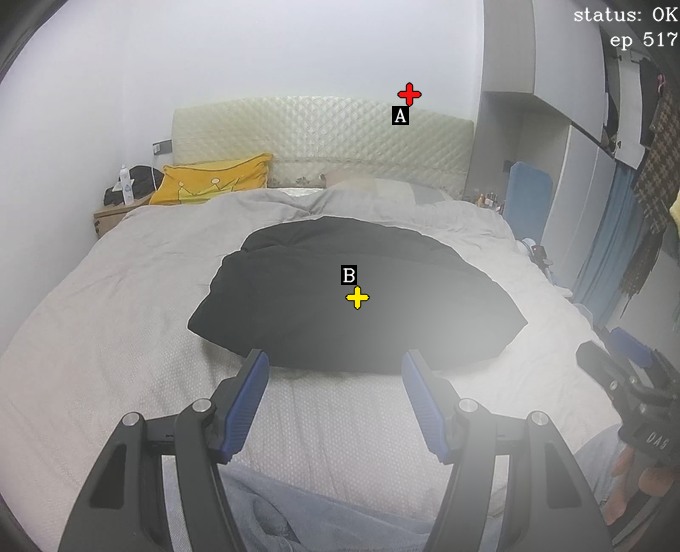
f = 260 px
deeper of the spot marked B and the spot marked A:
the spot marked A
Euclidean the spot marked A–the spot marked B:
139 cm
